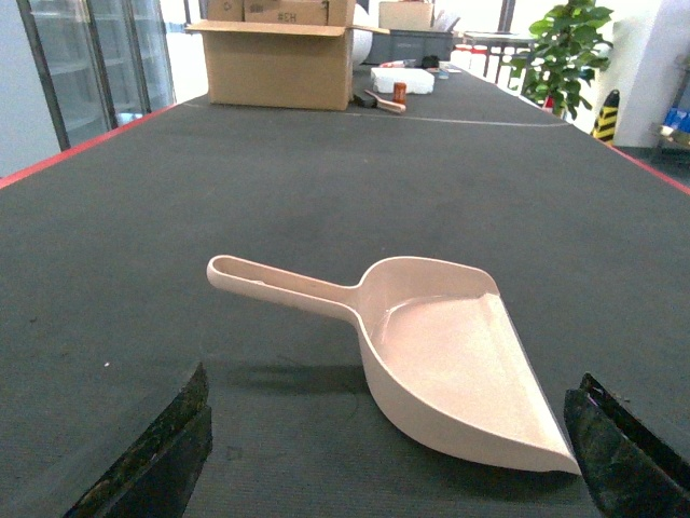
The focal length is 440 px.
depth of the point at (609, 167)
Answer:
Around 98.4 centimetres.
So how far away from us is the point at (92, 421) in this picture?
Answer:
Around 32.2 centimetres.
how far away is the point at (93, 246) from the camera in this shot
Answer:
Around 56.5 centimetres.
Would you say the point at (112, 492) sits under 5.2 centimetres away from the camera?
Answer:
No.
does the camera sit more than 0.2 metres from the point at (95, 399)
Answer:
Yes.
